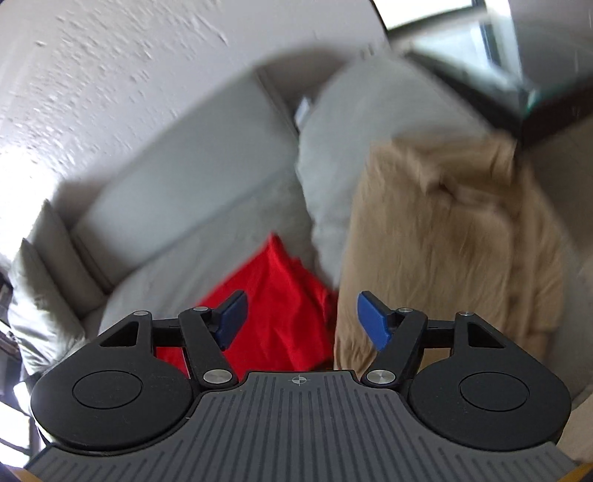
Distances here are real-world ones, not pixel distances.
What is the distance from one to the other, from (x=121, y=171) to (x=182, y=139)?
259 millimetres

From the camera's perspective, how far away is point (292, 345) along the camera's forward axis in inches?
12.84

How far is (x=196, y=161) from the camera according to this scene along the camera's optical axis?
649mm

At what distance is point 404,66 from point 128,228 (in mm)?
875

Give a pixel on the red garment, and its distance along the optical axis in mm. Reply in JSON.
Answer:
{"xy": [281, 307], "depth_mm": 373}

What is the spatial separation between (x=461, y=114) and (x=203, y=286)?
55.8 centimetres

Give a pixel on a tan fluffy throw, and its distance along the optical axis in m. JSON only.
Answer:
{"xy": [445, 260], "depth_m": 0.199}

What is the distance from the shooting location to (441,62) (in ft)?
1.625

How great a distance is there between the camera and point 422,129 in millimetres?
332

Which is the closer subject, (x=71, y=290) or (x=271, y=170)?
(x=271, y=170)

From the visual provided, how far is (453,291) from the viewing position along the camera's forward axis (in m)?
0.188

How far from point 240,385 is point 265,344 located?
0.319 m

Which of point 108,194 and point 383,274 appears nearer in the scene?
point 383,274

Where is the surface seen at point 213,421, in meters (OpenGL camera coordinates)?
(-0.017, -0.036, -0.043)

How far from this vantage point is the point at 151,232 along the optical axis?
0.753m

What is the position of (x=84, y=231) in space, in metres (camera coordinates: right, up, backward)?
(-0.801, 0.019, -0.782)

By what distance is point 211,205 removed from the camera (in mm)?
698

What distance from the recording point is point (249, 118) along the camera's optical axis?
0.597 m

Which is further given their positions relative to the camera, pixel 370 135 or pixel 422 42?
pixel 422 42

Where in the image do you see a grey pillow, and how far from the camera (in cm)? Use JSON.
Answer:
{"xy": [344, 149], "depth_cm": 43.1}
